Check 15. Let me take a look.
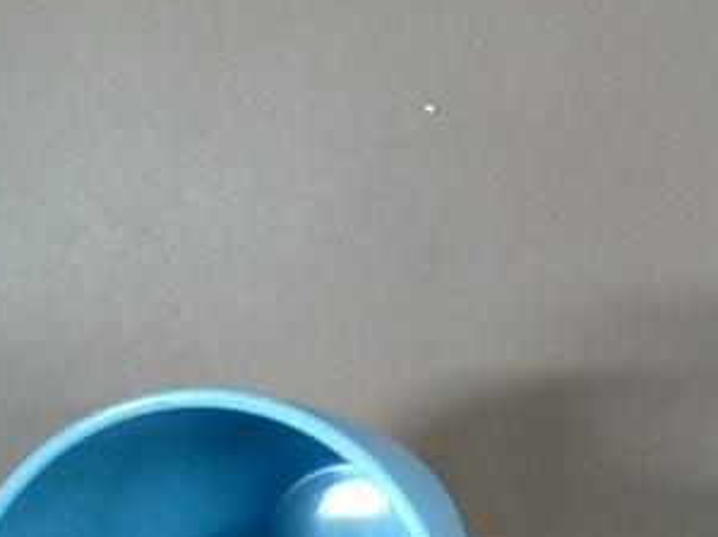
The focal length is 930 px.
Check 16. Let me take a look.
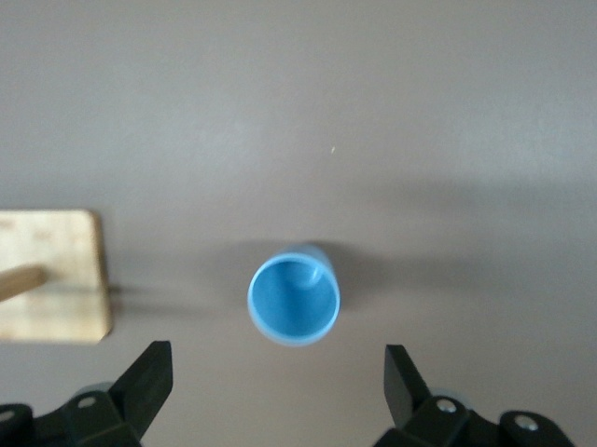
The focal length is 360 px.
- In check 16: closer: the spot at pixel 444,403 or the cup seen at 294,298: the spot at pixel 444,403
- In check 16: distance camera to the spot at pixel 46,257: 42cm
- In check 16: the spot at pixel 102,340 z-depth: 44cm
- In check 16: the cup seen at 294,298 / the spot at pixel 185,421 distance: 23cm
